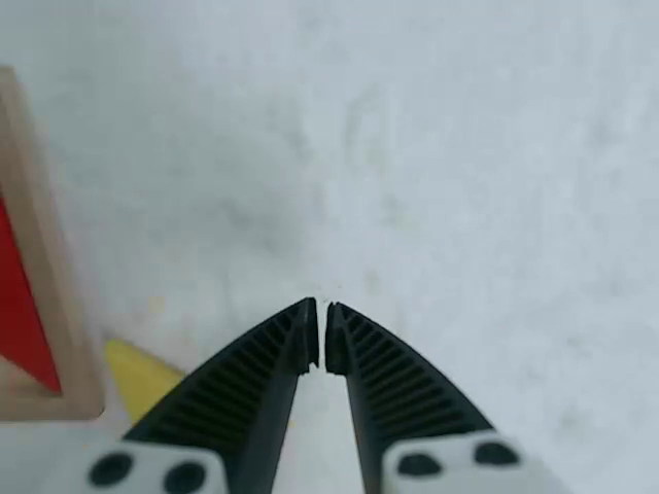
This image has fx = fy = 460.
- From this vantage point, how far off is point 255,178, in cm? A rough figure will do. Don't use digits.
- fourteen centimetres
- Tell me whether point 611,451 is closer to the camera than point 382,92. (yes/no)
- no
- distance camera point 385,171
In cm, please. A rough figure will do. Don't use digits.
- fourteen centimetres
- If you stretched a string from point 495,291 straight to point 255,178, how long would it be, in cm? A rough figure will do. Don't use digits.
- eight centimetres
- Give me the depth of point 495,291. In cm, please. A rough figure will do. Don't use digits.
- fifteen centimetres
